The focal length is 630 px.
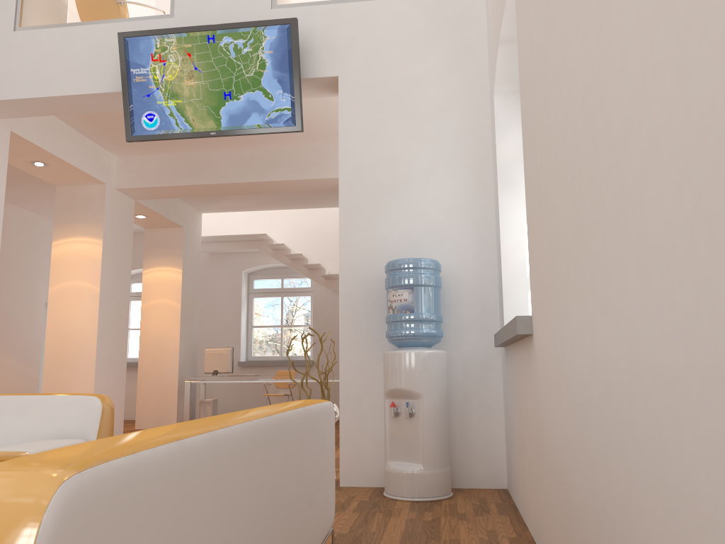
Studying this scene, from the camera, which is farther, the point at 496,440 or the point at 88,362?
the point at 88,362

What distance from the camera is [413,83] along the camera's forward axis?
184 inches

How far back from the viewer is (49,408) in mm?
3460

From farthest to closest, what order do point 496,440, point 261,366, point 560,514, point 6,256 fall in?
point 261,366 → point 6,256 → point 496,440 → point 560,514

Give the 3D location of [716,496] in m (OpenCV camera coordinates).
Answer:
(0.50, 0.32, 0.89)

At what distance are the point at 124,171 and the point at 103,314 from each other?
174 centimetres

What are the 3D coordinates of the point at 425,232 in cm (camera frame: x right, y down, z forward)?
(45, -28, 448)

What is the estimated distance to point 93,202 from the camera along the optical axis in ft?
24.1

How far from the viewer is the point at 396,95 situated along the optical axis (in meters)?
4.68

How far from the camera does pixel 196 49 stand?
4.71 m

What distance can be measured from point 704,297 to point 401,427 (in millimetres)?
3161

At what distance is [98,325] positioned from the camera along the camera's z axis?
712cm

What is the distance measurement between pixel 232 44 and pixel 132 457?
4.36 meters

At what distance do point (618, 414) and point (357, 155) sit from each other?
3513 mm

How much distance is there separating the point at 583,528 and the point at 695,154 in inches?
49.9

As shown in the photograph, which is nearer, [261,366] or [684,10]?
[684,10]

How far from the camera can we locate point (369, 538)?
2.91 m

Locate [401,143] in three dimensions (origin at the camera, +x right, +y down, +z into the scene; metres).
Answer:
(0.29, -0.94, 4.61)

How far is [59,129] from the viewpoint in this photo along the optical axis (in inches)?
256

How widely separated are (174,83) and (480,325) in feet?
9.52

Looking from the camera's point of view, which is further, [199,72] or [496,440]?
[199,72]

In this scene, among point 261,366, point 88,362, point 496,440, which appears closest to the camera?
point 496,440

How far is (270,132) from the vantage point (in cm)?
469
